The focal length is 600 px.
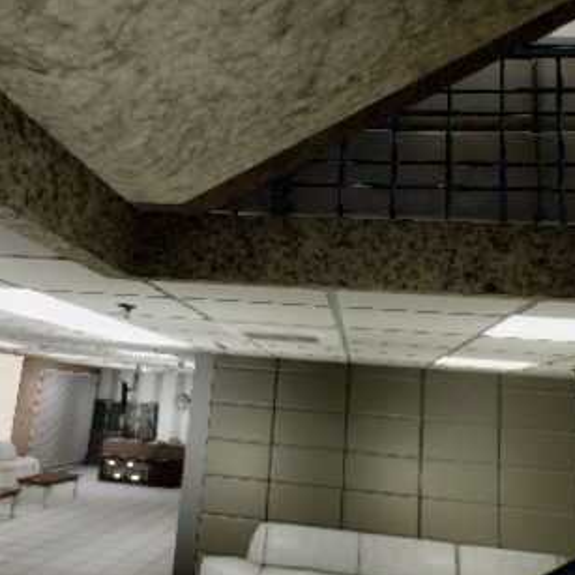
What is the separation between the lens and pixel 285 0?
65.6 inches

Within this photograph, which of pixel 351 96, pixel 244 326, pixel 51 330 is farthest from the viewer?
pixel 51 330

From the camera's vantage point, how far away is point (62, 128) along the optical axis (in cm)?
186

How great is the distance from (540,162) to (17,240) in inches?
95.1

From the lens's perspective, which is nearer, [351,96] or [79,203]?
[79,203]

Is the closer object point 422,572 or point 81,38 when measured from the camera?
point 81,38

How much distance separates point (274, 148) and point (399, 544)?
6.78 m

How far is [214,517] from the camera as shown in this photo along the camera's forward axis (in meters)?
8.32

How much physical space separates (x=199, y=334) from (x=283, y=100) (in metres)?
4.12

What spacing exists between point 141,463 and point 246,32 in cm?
1696

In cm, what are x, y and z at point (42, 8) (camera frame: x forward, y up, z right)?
(130, 63, -55)

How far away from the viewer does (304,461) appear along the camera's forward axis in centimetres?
832

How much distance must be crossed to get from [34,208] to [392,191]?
164 centimetres

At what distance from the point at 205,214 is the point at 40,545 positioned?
31.4 feet

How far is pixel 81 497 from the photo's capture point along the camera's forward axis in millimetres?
14675

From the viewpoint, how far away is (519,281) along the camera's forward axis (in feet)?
8.01

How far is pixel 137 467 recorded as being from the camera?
1715 centimetres

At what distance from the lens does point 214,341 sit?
6760mm

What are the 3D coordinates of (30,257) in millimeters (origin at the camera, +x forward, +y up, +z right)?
(2854, 150, -1244)

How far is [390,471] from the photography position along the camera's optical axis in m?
8.17

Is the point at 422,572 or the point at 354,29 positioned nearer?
the point at 354,29

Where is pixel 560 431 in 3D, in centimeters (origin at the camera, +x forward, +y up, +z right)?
(802, -186, 355)

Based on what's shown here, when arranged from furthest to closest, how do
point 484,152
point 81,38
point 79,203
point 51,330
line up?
point 51,330 → point 484,152 → point 79,203 → point 81,38
